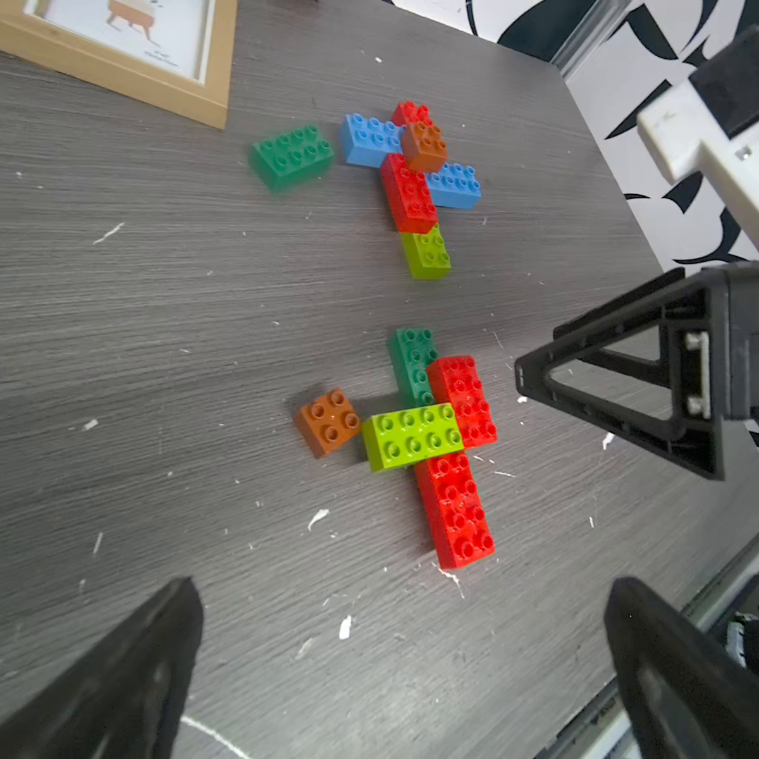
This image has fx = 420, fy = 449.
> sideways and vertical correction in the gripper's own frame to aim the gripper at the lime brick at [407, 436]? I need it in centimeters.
0.8 cm right, 7.5 cm down
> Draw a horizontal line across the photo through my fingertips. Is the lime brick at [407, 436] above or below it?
above
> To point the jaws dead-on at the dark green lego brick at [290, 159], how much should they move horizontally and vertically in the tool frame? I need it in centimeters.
8.4 cm left, 7.2 cm up
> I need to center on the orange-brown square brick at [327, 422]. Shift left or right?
left
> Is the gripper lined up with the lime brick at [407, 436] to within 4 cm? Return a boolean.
false
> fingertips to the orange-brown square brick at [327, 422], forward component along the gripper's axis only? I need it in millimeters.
approximately 165 mm
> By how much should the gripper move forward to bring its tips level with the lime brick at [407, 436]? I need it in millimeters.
approximately 163 mm
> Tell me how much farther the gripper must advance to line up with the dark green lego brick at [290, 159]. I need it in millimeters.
approximately 309 mm
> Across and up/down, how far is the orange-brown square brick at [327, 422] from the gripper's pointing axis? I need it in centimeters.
4.3 cm left, 6.6 cm down
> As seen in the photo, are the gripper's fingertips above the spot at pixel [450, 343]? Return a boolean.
false
